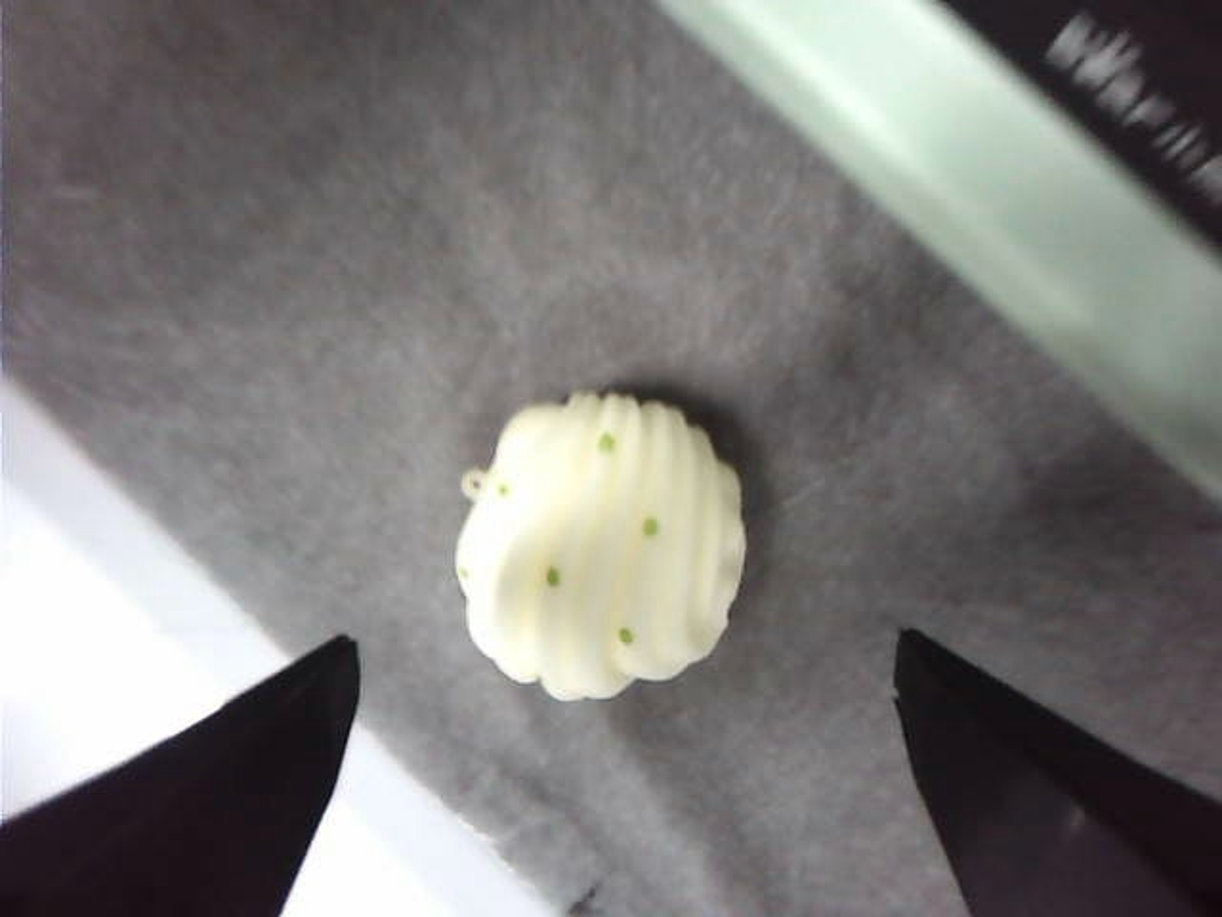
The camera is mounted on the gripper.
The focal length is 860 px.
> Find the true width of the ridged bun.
~5.3 centimeters
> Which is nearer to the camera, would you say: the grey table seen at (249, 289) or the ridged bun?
The ridged bun
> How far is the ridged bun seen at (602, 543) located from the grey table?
~9.5 centimeters
